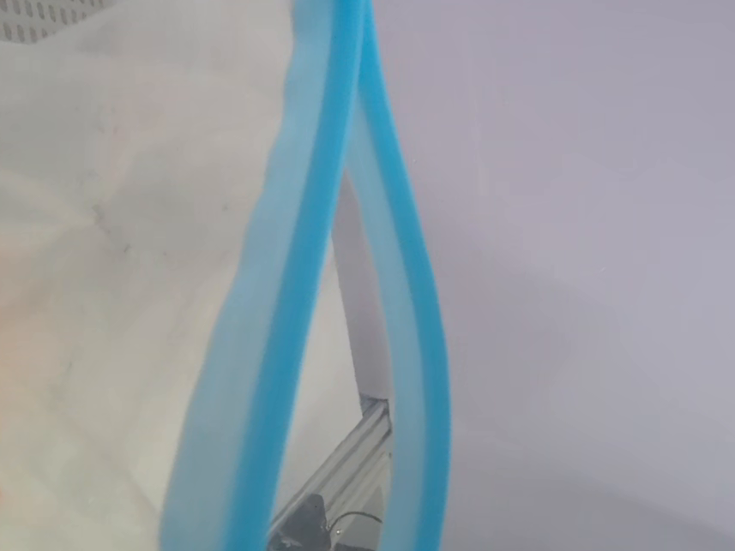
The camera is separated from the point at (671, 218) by 26in.
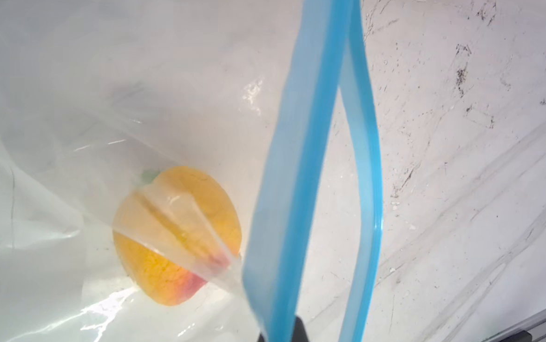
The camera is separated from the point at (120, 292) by 9in.
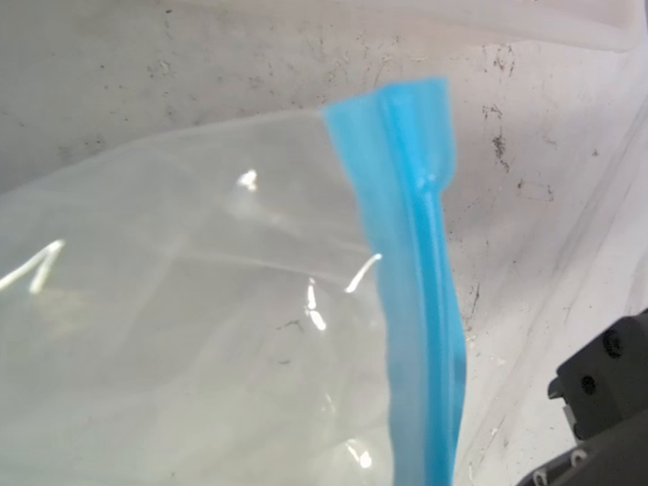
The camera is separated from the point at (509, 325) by 13in.
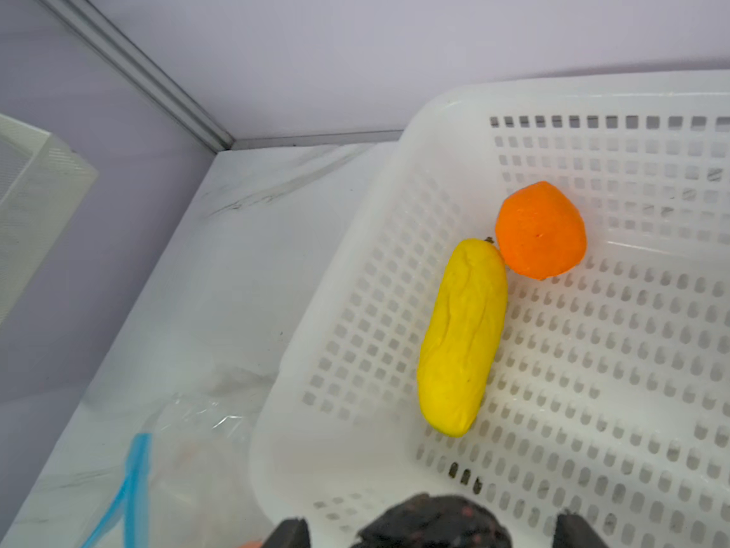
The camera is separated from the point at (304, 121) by 23in.
